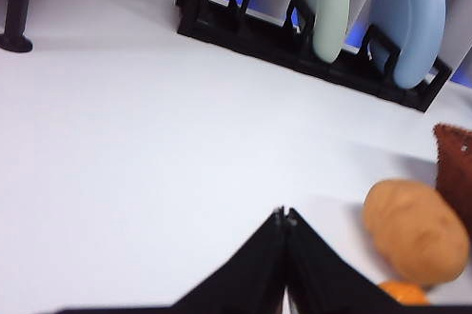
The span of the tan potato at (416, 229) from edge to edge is 6 centimeters.
